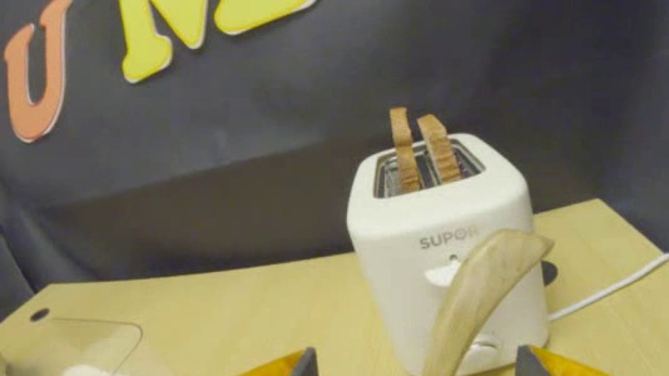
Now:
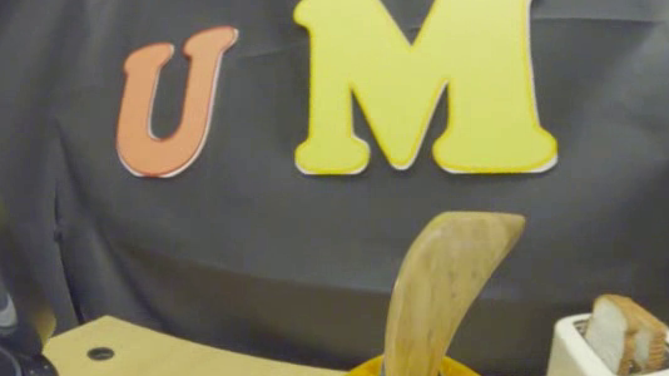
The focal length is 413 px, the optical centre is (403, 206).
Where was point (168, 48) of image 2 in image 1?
[30, 27]
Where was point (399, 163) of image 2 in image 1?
[193, 43]
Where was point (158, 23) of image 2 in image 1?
[21, 11]
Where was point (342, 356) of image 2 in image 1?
[222, 255]
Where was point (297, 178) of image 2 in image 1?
[131, 90]
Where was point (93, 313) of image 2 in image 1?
[42, 286]
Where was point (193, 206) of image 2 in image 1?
[69, 148]
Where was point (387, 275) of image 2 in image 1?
[212, 148]
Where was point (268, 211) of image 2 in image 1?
[117, 129]
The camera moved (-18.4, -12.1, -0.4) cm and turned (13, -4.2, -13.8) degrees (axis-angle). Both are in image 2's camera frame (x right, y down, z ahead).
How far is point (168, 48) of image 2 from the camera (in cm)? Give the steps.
Match in image 1: (30, 27)
Lens distortion: too large to triangulate
Depth ≈ 66.6 cm
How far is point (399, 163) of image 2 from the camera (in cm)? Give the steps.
Match in image 1: (193, 43)
Lens distortion: too large to triangulate
Depth ≈ 52.7 cm
